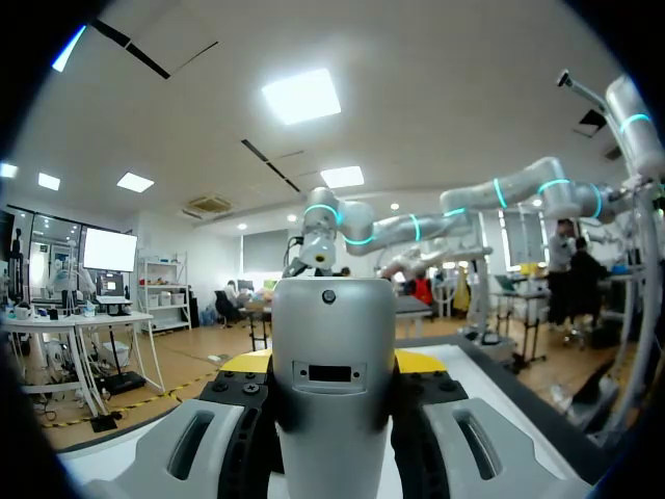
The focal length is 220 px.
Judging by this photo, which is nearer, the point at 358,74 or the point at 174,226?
the point at 358,74

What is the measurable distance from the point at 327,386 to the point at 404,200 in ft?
14.68

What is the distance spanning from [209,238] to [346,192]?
3.70m

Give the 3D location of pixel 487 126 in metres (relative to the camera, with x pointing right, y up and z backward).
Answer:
(1.815, 1.587, -1.849)

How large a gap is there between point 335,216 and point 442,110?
216.1 centimetres

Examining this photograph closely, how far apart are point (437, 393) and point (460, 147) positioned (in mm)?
3264

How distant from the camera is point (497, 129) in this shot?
72.74 inches

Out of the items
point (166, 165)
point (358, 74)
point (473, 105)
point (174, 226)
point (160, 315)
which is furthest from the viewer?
point (174, 226)

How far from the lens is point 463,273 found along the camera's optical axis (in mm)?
3796

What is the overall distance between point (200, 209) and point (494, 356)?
535.2 cm

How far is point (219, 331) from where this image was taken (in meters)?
4.03

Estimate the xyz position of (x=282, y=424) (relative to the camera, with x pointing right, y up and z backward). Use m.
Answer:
(-0.024, -0.073, -0.073)

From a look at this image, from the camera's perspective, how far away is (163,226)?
3761mm

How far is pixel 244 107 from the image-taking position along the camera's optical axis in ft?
5.34

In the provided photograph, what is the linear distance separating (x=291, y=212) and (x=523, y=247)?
5288 millimetres

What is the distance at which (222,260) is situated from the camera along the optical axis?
5329 millimetres

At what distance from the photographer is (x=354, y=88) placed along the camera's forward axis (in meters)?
1.57

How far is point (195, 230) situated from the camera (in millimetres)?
4634

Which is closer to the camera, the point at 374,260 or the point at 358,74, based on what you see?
the point at 358,74

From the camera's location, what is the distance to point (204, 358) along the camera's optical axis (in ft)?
7.68

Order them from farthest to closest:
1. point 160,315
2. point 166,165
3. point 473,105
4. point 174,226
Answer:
point 174,226, point 160,315, point 166,165, point 473,105

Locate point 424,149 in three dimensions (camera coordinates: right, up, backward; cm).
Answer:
(116.9, 146.1, -255.8)

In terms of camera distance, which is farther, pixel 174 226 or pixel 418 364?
pixel 174 226
